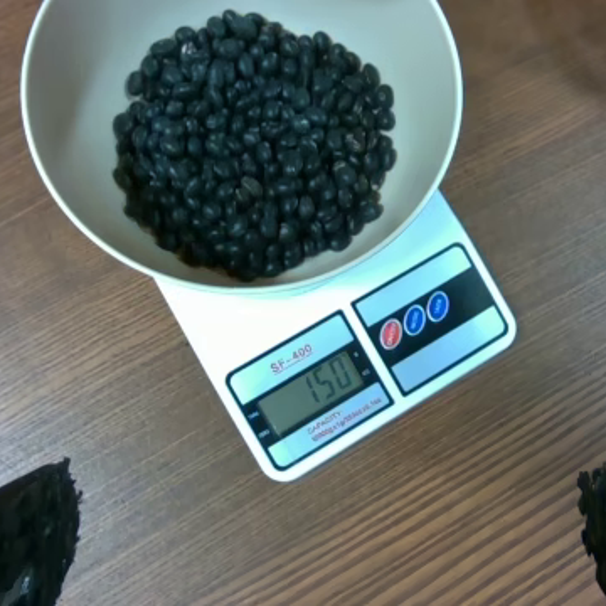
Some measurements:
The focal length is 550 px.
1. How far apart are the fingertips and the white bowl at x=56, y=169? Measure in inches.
6.9
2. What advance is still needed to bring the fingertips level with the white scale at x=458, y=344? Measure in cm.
17.7
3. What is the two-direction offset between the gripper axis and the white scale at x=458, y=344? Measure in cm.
6.0 right, 7.2 down
